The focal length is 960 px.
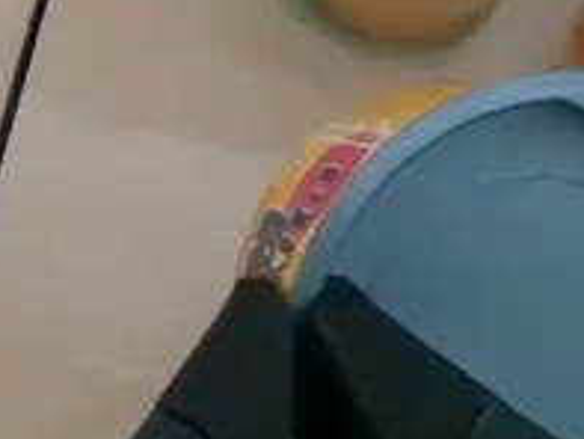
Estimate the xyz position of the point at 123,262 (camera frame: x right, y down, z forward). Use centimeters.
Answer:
(-3.8, 0.9, 21.4)

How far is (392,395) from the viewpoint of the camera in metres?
0.080

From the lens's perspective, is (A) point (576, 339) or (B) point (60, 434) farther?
(B) point (60, 434)

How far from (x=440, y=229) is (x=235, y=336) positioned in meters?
0.034

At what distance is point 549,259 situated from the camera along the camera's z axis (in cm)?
11.7

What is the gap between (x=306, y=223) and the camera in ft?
0.356

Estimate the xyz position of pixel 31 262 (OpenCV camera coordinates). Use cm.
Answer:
(-5.7, 0.9, 20.9)

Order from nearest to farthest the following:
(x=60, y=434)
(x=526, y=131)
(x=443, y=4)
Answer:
(x=526, y=131) < (x=60, y=434) < (x=443, y=4)

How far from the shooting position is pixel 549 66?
251 mm

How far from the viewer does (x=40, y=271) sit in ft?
0.687

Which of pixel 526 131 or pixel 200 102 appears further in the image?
pixel 200 102

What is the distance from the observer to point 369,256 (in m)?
0.113

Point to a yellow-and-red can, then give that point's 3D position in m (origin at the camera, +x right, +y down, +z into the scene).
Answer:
(564, 307), at (0.032, 0.010, 0.118)

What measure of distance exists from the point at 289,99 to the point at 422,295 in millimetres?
126

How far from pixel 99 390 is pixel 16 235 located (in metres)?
0.038

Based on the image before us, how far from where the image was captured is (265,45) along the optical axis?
0.775ft

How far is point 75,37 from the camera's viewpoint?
0.741ft

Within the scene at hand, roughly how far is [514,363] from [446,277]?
13mm
